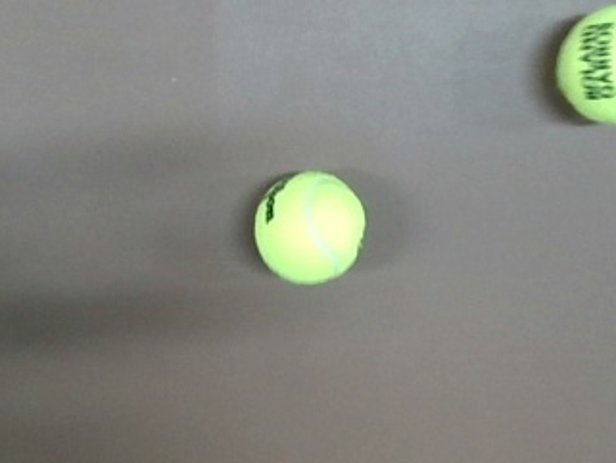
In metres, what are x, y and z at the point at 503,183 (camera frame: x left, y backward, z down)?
(-0.128, -0.488, -0.031)

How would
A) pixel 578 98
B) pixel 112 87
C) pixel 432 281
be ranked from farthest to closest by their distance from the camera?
1. pixel 432 281
2. pixel 112 87
3. pixel 578 98

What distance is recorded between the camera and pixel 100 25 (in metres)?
0.463

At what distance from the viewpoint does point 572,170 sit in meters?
0.487

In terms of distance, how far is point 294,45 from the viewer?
0.468 m

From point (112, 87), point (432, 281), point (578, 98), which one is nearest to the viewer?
point (578, 98)

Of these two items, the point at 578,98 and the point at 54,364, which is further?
the point at 54,364

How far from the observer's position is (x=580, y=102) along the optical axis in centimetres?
44.1

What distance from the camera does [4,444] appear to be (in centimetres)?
51.8

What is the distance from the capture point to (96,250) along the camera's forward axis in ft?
1.611

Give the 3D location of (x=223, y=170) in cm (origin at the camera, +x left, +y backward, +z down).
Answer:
(5.5, -48.2, -4.0)

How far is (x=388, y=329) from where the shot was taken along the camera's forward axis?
0.507 m

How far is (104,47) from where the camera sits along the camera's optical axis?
46.5 cm

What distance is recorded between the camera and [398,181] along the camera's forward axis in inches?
19.15

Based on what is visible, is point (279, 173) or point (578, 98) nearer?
point (578, 98)

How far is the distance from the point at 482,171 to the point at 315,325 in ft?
0.495

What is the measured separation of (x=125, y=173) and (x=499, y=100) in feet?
0.804

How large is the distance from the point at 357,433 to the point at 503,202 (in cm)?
18.9

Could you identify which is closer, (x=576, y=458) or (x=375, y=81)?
(x=375, y=81)

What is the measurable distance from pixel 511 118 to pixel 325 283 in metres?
0.162

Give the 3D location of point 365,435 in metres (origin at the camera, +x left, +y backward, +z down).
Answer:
(-0.041, -0.522, 0.144)

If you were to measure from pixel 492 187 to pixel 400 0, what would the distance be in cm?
13.3

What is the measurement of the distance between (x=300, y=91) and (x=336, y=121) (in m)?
0.030
